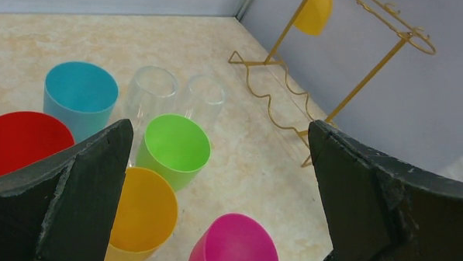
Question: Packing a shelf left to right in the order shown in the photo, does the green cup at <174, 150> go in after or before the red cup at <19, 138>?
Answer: After

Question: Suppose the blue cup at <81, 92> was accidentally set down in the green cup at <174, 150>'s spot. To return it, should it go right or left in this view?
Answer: Left

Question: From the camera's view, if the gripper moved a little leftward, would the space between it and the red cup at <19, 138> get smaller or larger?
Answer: Smaller

